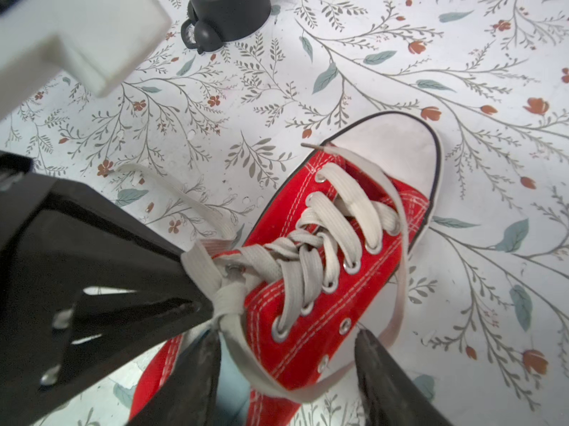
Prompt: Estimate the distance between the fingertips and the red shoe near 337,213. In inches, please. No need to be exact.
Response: 2 in

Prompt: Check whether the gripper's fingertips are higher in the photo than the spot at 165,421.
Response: yes

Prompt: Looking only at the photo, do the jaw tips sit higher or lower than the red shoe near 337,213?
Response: lower

